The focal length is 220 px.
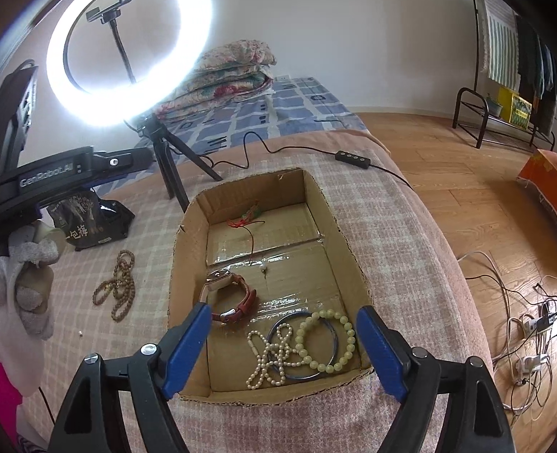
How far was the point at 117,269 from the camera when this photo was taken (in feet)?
1.027

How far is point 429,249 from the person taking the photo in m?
0.238

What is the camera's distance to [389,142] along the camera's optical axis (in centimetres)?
107.5

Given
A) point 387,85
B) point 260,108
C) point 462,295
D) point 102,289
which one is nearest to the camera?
point 462,295

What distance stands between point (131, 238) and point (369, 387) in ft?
1.494

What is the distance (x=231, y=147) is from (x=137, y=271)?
366 millimetres

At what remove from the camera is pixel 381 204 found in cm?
30.6

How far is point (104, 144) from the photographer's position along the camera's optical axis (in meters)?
0.729

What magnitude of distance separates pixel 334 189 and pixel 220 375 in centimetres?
30.7

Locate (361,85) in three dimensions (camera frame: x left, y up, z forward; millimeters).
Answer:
(-585, 1035, 1289)

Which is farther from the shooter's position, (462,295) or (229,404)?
(462,295)

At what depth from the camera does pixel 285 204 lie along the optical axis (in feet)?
1.083

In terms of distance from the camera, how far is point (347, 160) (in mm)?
395

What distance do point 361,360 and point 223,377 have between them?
137 millimetres

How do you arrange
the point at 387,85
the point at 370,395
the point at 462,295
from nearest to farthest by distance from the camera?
the point at 370,395
the point at 462,295
the point at 387,85

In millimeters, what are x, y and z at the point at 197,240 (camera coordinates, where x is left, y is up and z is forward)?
(109, -18, 285)

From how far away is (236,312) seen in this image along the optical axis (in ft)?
0.688

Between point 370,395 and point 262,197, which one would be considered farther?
point 262,197

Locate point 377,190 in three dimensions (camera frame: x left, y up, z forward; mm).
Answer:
(-159, 60, 330)

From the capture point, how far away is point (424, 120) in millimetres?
1291

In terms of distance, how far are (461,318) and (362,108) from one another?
1.653m

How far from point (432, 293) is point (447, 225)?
0.625m

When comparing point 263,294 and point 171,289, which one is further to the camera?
point 263,294
